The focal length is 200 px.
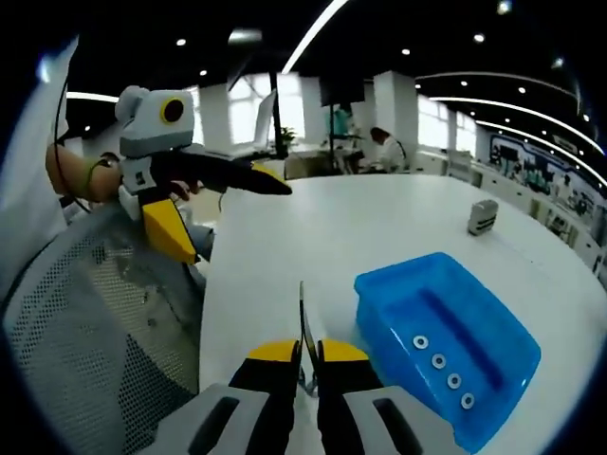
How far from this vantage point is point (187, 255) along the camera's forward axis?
3.91 inches

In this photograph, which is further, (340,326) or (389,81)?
(389,81)

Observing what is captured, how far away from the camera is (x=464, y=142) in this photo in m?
3.936

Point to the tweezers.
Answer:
[302,314]

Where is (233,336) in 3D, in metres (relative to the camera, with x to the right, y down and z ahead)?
(-0.069, 0.089, 0.169)

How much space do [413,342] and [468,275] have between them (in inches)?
3.37

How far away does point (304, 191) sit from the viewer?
558 millimetres

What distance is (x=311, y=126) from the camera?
3.776m

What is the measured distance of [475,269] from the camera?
0.747 ft

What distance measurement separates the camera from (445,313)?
0.168 m

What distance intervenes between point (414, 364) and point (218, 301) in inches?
7.98

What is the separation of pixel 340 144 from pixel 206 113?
9.967ft

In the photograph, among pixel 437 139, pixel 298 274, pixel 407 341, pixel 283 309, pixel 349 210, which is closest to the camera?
pixel 407 341

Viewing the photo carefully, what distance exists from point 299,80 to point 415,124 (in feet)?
8.491

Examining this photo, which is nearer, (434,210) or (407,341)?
(407,341)

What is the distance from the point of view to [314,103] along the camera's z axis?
11.584ft

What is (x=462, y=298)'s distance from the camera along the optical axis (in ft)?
0.499

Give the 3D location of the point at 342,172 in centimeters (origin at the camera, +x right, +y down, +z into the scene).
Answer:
(42.2, -82.5, 217.1)
